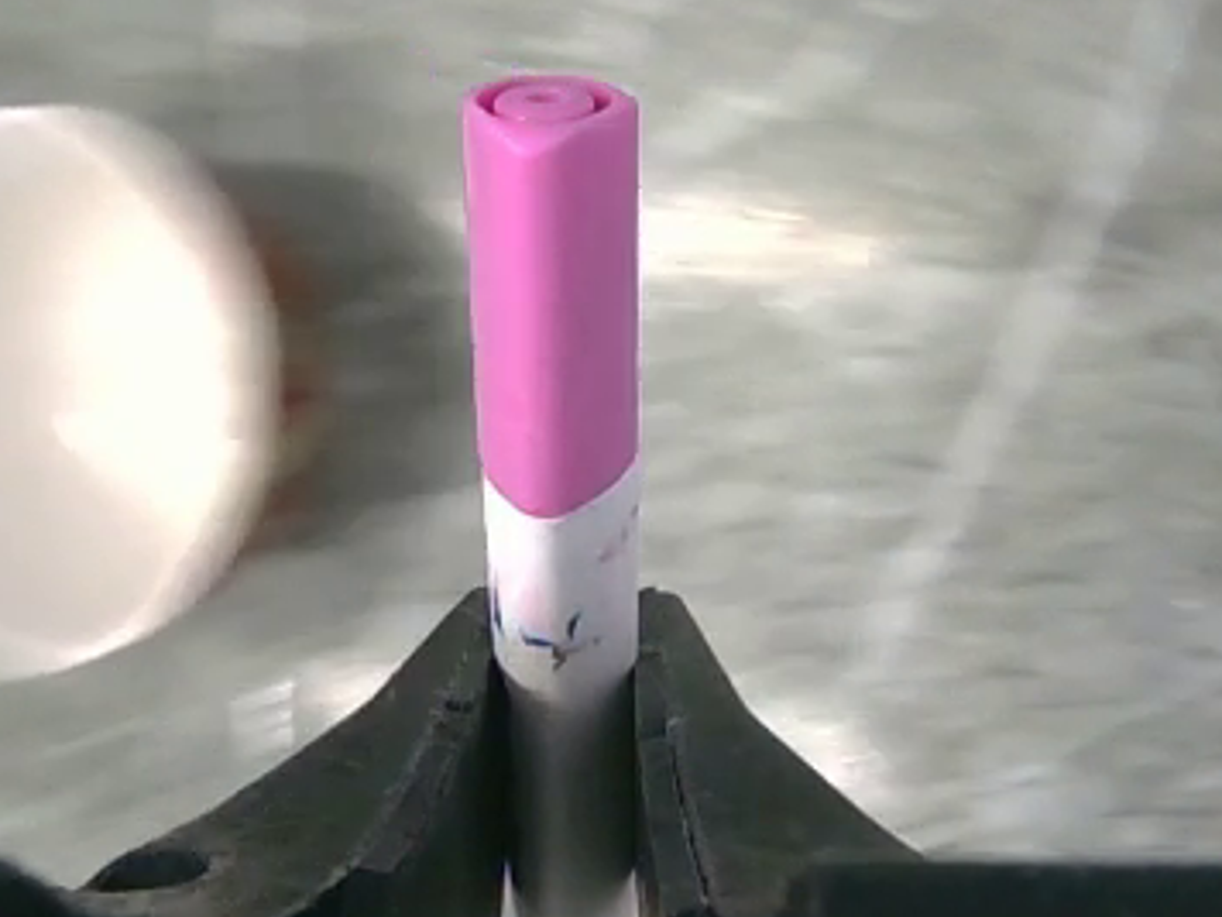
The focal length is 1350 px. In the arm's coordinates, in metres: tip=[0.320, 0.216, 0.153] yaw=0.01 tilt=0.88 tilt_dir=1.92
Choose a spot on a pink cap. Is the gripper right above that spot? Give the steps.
Pink cap: pixel (550, 142)
Going straight down, the gripper lands at: (857, 506)
Error right in the image ≈ 0.019 m, after correcting for the viewing angle (in raw pixels, the point is left of the landing spot)
Error up in the image ≈ 0.045 m
Image right, in the arm's axes = (cos(yaw), sin(yaw)) = (cos(0.01), sin(0.01)) = (1.000, 0.010)
Image up, in the arm's axes = (-sin(yaw), cos(yaw)) = (-0.010, 1.000)
Move = error right × image right + error up × image up = 0.019 × (1.000, 0.010) + 0.045 × (-0.010, 1.000) = (0.019, 0.045) m
Target = tip + move = (0.320, 0.216) + (0.019, 0.045) = (0.339, 0.261) m
Distance to move = √(0.019² + 0.045²) = 0.049 m
Lined up (within 0.02 m)? 0.049 ≥ 0.02, so no
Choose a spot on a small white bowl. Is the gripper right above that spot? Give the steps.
Small white bowl: pixel (25, 355)
Going straight down, the gripper lands at: (857, 506)
Error right in the image ≈ -0.193 m
Error up in the image ≈ 0.032 m
Image right, in the arm's axes = (cos(yaw), sin(yaw)) = (cos(0.01), sin(0.01)) = (1.000, 0.010)
Image up, in the arm's axes = (-sin(yaw), cos(yaw)) = (-0.010, 1.000)
Move = error right × image right + error up × image up = -0.193 × (1.000, 0.010) + 0.032 × (-0.010, 1.000) = (-0.193, 0.030) m
Target = tip + move = (0.320, 0.216) + (-0.193, 0.030) = (0.127, 0.246) m
Distance to move = √((-0.193)² + 0.030²) = 0.195 m
Lined up (within 0.02 m)? 0.195 ≥ 0.02, so no
